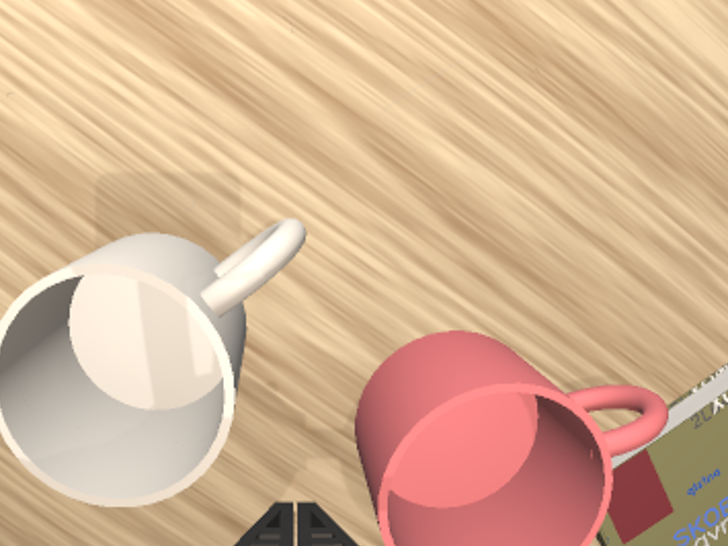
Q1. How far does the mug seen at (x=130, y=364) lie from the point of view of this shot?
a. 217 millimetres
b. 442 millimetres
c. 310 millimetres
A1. c

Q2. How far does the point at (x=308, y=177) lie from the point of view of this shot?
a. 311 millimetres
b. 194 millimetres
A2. a

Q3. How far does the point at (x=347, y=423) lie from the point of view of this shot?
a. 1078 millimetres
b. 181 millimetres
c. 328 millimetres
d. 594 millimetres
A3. c

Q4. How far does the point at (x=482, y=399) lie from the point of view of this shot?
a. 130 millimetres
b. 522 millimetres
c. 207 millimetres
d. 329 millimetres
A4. d

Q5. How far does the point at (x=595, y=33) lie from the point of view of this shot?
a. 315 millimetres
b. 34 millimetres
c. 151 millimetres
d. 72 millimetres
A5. a

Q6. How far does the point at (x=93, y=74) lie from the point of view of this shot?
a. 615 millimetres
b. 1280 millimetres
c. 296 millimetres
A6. c

